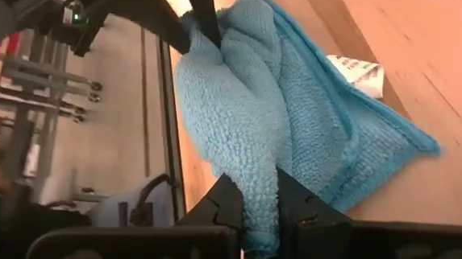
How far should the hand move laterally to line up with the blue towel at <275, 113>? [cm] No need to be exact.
1 cm to the right
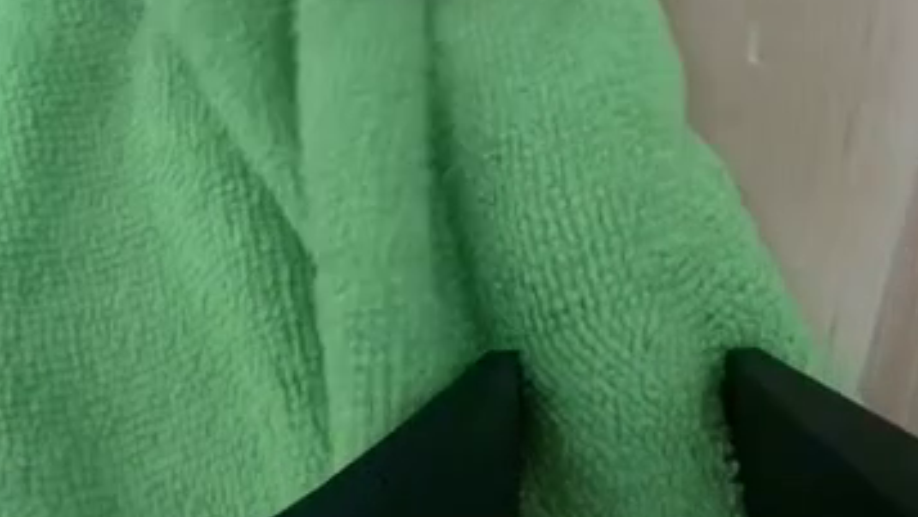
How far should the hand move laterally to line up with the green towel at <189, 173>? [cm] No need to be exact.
6 cm to the left
